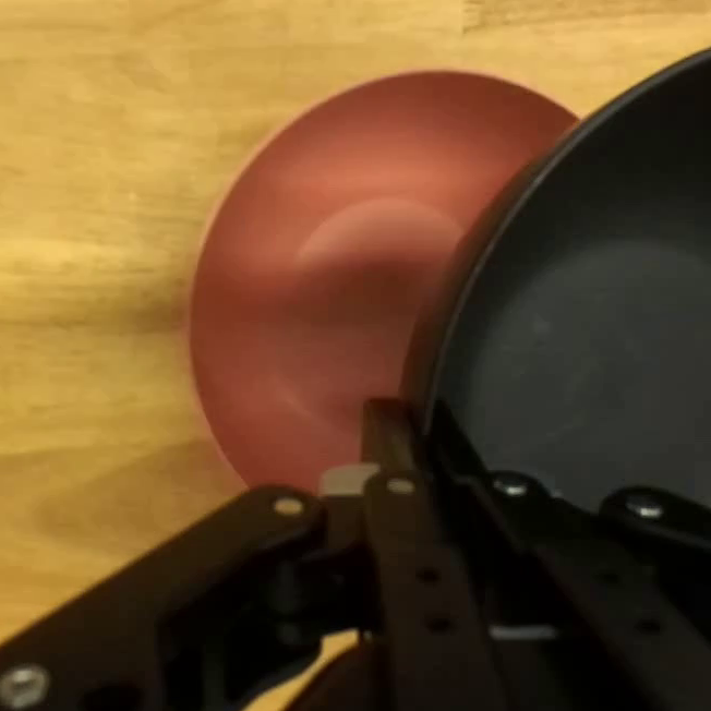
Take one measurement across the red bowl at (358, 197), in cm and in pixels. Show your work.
True size ≈ 14.7 cm
Edge pixels: (217, 442), (456, 72)
Size in the image = √((456 - 217)² + (442 - 72)²) = 440 px
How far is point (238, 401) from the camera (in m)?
0.309
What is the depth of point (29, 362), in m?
0.329
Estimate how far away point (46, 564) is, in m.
0.345
